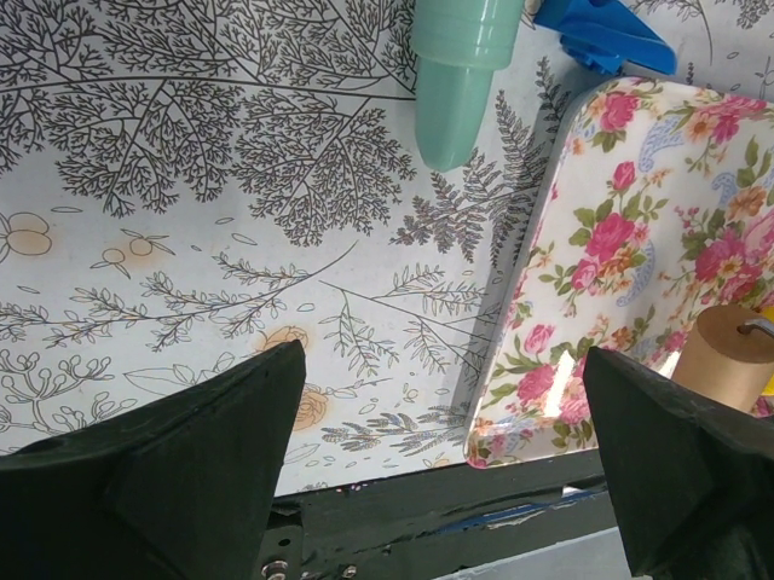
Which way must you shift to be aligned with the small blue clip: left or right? right
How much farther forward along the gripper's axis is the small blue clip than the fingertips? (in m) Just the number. 0.094
